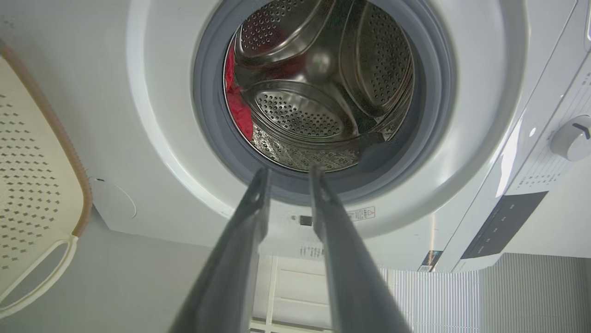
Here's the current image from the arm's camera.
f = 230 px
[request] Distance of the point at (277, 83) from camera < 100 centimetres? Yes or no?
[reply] yes
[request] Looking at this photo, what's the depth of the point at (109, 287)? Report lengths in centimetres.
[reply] 55.0 centimetres
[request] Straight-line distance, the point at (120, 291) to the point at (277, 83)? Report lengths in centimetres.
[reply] 70.9 centimetres
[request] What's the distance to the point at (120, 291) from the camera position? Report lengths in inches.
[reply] 22.9 inches
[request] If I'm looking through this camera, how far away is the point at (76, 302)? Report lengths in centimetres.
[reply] 46.6 centimetres
